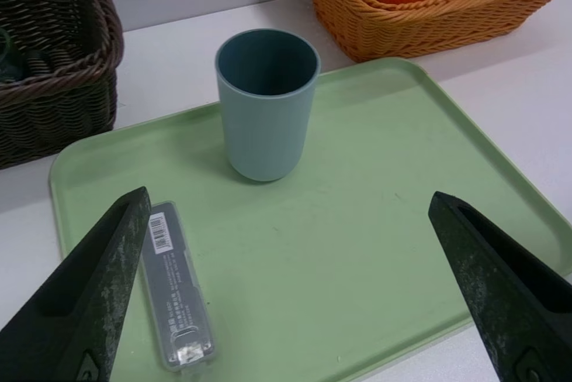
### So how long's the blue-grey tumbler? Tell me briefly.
close to 11.4 cm

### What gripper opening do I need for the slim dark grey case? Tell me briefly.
3.5 cm, roughly.

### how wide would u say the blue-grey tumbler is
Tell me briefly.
About 6.4 cm across.

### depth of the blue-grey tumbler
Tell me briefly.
Roughly 24.0 cm from the viewpoint.

